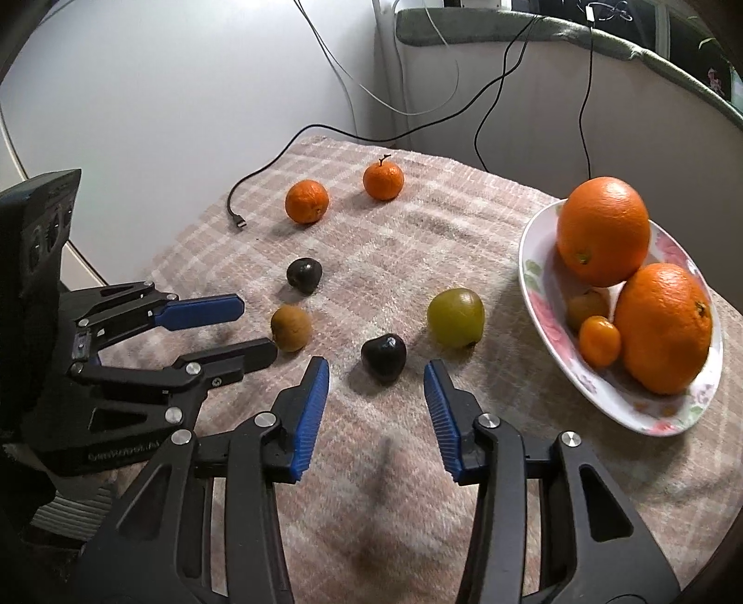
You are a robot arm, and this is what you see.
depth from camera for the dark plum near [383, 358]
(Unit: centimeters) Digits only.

14.3

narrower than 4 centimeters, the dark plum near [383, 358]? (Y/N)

Y.

